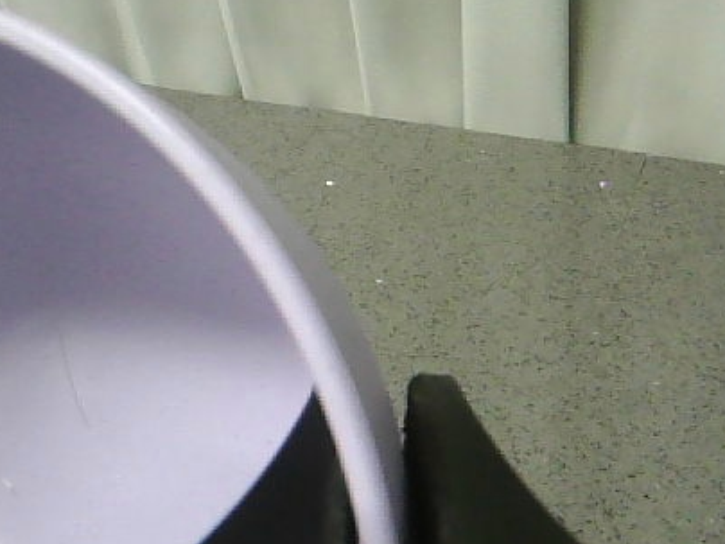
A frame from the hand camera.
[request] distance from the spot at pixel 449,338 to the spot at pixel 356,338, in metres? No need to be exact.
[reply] Roughly 0.50 meters
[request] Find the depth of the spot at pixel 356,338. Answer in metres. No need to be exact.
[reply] Roughly 0.10 meters
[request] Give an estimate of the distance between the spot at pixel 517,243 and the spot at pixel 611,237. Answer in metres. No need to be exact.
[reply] Roughly 0.07 meters
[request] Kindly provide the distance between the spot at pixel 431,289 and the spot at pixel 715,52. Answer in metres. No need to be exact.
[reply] Roughly 0.28 meters
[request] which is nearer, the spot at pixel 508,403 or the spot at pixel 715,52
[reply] The spot at pixel 508,403
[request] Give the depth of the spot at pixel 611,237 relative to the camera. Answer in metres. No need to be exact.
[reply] Roughly 0.65 meters
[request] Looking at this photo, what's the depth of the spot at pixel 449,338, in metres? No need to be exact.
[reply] Roughly 0.60 meters
